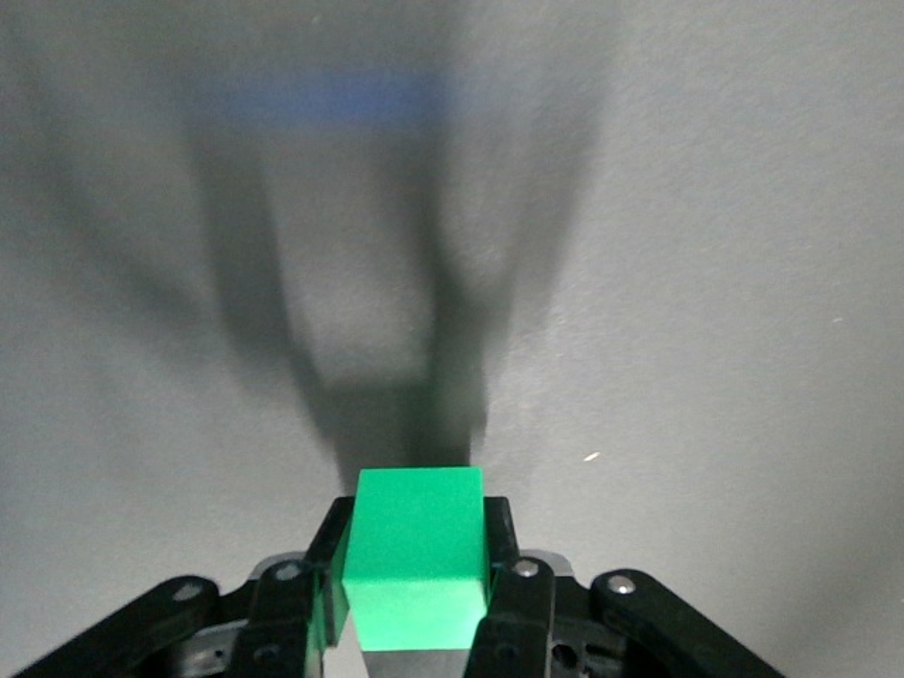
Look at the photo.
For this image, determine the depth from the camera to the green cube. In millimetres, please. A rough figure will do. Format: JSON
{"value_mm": 127}
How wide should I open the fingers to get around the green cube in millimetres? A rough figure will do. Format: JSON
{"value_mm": 33}
